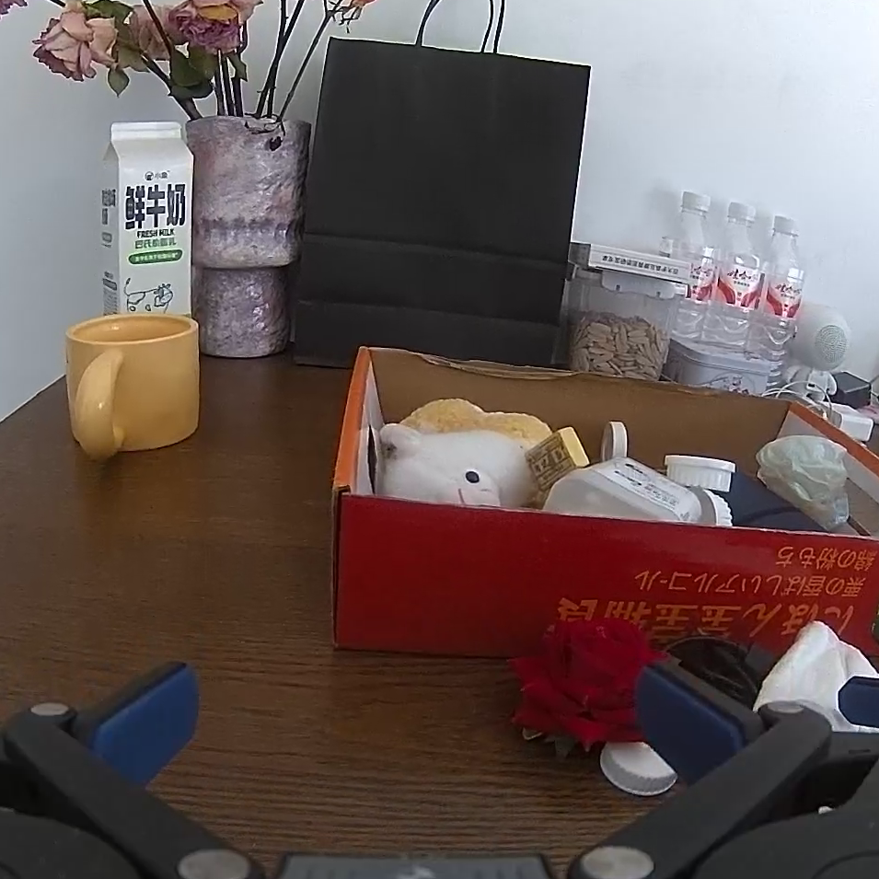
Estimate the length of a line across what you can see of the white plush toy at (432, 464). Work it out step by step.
Actual size ≈ 7.4 cm
Endpoints: (379, 461), (529, 471)
Apparent size = √((529 - 379)² + (471 - 461)²) = 150 px
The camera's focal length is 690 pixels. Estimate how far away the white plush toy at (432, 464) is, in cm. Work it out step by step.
Distance from the camera = focal length × actual size / apparent size = 690 × 7.4 / 150 = 34.0 cm
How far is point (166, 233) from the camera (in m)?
0.559
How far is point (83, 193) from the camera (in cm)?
67.8
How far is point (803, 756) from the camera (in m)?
0.076
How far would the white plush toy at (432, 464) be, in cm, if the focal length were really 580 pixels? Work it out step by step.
Distance from the camera = focal length × actual size / apparent size = 580 × 7.4 / 150 = 28.6 cm
